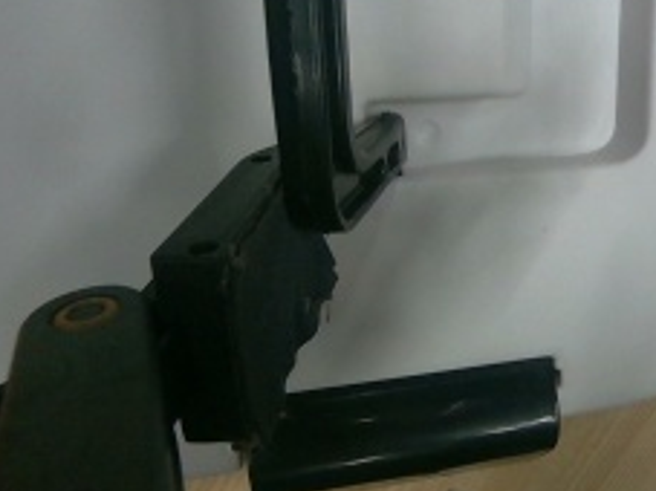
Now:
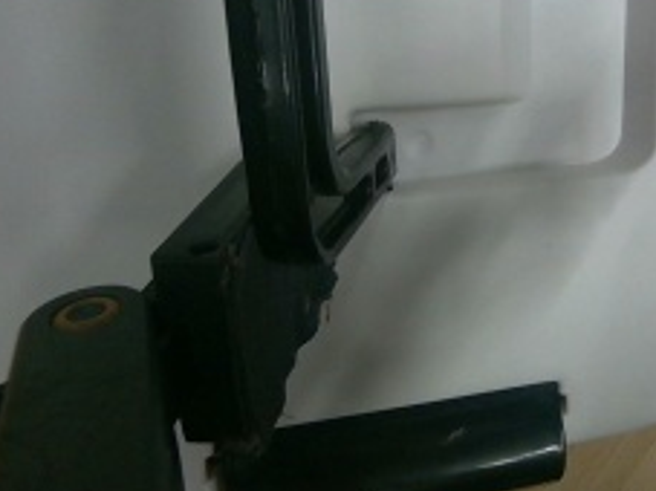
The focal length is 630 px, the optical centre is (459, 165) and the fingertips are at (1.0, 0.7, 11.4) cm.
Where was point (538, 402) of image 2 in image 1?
[534, 376]
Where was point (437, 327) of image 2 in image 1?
[440, 302]
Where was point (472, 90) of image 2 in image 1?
[476, 85]
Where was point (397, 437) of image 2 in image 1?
[401, 406]
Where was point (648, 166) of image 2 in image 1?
[639, 158]
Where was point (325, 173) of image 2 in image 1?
[344, 153]
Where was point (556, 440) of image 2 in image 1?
[550, 412]
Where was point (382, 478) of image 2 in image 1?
[388, 441]
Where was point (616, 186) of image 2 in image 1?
[610, 176]
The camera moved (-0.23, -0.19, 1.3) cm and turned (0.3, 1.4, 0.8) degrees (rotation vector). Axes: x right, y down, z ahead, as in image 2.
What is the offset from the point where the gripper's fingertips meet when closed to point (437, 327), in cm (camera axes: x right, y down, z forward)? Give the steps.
In image 1: (440, 302)
Lens distortion: small
Corrected for the turn = (440, 302) rotated by (-0.3, -1.4, -0.8) degrees = (426, 306)
Shift in y = 306 - 327 = -21 px
Pixels from centre = 306 - 165 = 141 px
Depth = (focal length * move down - pixels from centre * move ahead) / shift = (630 * (-0.19) - 141 * 1.3) / (-21) = (-119.7 - 183.3) / (-21) = -303 / (-21) = 14.4 cm
Right of the camera = (x - centre x) * depth / focal length = (437 - 459) * 14.4 / 630 = -0.5 cm
Down from the camera = (y - centre y) * depth / focal length = (327 - 165) * 14.4 / 630 = 3.7 cm
From the fingertips = (right, down, depth) - fingertips = (-0.5, 3.7, 14.4) - (1.0, 0.7, 11.4) = (-1.5, 3.0, 3.0) cm
If I closed now, would that point be between the fingertips? no
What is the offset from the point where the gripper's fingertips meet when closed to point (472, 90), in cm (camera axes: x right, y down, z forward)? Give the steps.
In image 1: (476, 85)
Lens distortion: small, but the parallax is too slight for a reliable depth
Estimated depth ≈ 13.8 cm
Right of the camera = (x - centre x) * depth / focal length = (472 - 459) * 13.8 / 630 = 0.3 cm
Down from the camera = (y - centre y) * depth / focal length = (90 - 165) * 13.8 / 630 = -1.6 cm
From the fingertips = (right, down, depth) - fingertips = (0.3, -1.6, 13.8) - (1.0, 0.7, 11.4) = (-0.7, -2.3, 2.4) cm
If I closed now, would that point be between the fingertips? no
